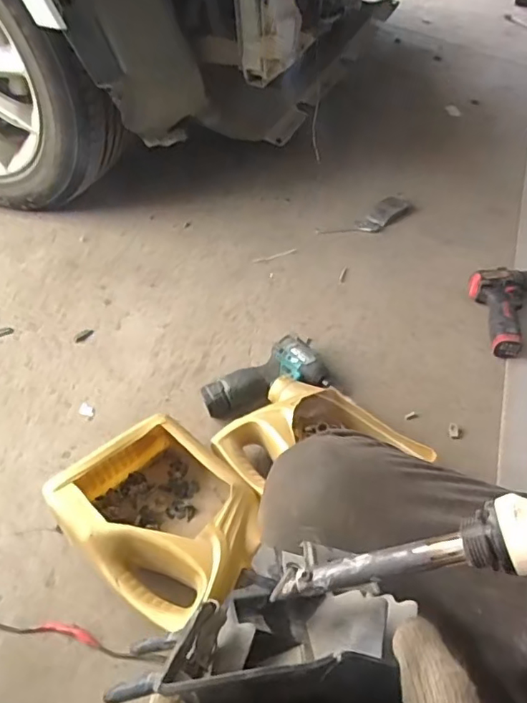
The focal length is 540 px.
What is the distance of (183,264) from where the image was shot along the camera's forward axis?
1220mm

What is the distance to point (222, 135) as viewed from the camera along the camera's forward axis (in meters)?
1.39

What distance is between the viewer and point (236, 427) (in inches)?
32.01

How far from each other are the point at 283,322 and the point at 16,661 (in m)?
0.67

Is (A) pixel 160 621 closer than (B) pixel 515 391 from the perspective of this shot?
Yes

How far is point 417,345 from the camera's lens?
39.24 inches

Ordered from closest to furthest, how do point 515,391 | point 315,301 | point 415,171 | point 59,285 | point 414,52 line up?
1. point 515,391
2. point 315,301
3. point 59,285
4. point 415,171
5. point 414,52

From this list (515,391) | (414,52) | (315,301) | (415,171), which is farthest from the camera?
(414,52)

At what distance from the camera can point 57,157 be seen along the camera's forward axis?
47.21 inches

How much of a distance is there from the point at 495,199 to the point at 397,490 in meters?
1.19

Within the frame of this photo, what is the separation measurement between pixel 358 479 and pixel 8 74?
1.17 metres

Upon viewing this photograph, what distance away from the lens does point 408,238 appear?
1209 millimetres

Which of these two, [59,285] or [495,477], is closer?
[495,477]

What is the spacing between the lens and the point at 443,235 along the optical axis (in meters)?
1.22

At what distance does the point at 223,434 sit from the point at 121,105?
69.2cm

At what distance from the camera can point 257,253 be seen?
1.22 m

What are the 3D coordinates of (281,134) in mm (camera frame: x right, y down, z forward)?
(56, -584, 1491)

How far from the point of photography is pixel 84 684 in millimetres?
682

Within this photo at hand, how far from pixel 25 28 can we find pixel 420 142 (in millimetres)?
1005

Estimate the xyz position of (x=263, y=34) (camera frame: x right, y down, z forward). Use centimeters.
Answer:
(0.6, -64.3, 113.1)

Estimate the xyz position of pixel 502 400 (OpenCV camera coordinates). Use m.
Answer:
(0.417, 0.086, 0.899)

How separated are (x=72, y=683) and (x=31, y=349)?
61.3cm

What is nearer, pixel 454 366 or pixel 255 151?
pixel 454 366
